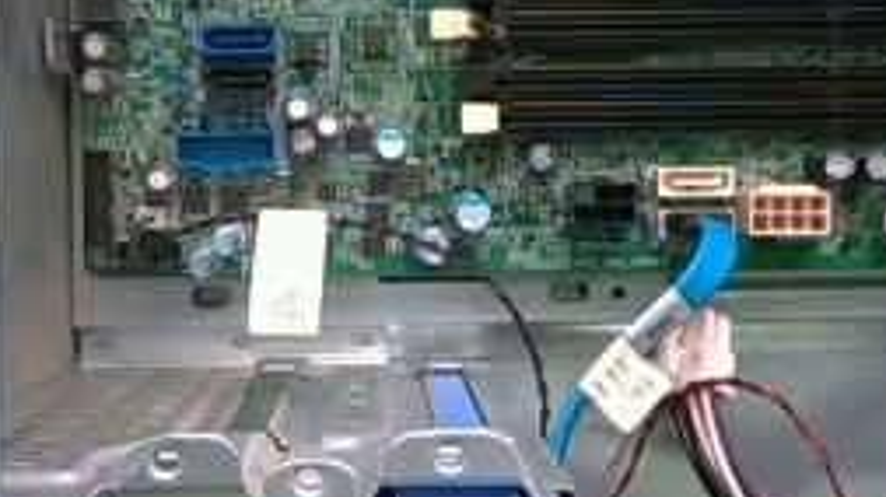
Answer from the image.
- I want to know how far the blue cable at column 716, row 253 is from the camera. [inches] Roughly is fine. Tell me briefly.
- Somewhere near 11 in.
